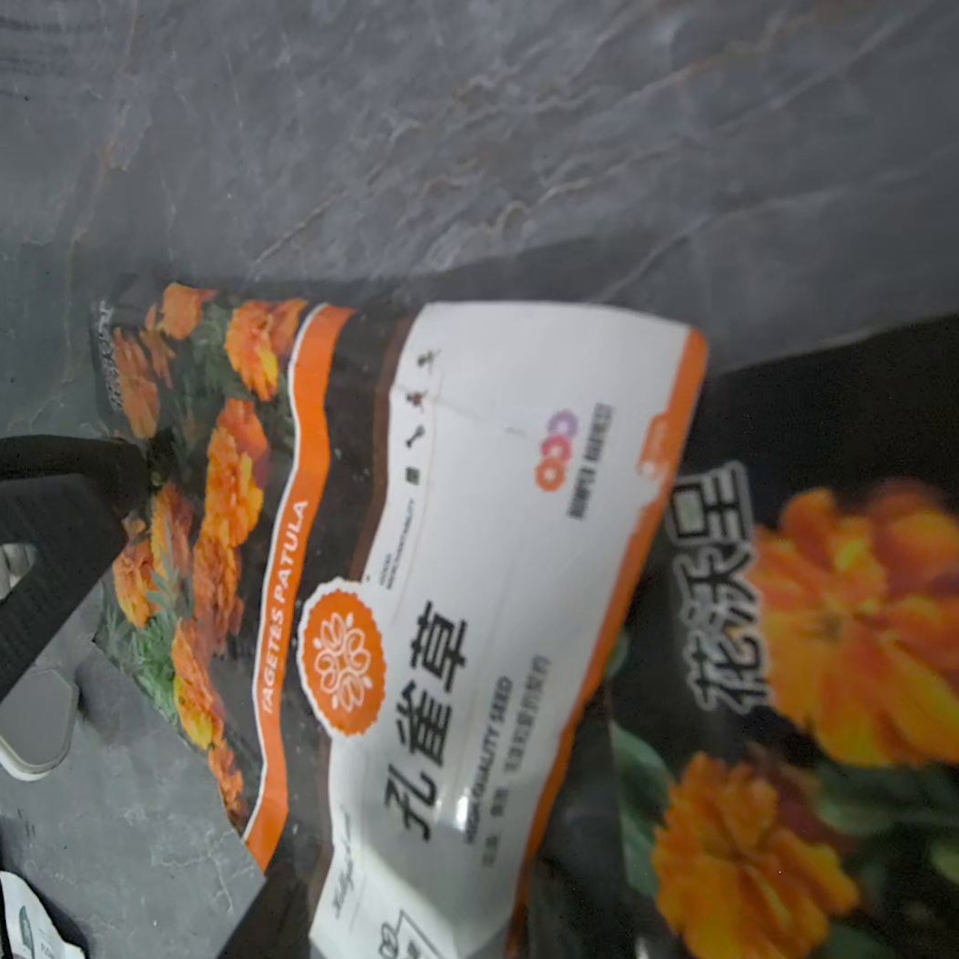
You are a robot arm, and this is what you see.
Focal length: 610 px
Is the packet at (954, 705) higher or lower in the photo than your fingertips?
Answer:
higher
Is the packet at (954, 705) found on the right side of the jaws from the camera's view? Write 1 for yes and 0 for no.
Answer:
1
